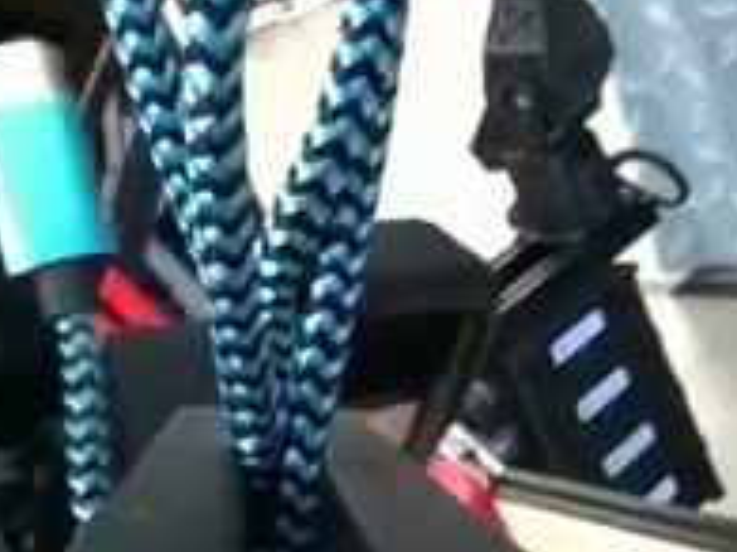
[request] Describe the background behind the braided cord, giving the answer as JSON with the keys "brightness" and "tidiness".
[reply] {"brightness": "bright, pale area with dark objects in front", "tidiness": "cluttered"}
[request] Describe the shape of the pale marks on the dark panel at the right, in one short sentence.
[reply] They are small slanted rectangles.
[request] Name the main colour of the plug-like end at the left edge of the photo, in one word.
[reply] Teal
[request] The point at <345, 153> closer than 46 mm to the lens? Yes or no?
[reply] No
[request] Tell me how far it is between the point at <175, 357> and the point at <39, 119>. Report lengths in millimeters. Reply in plain English.
[reply] approx 37 mm
[request] How far is the point at <636, 62> to the teal plug at <32, 156> in millimeters? Reply in plain English.
[reply] It comes to 2726 mm.
[request] Does the teal plug at <32, 156> or the point at <689, 345> sit farther from the camera? Reply in plain English.
[reply] The point at <689, 345>.
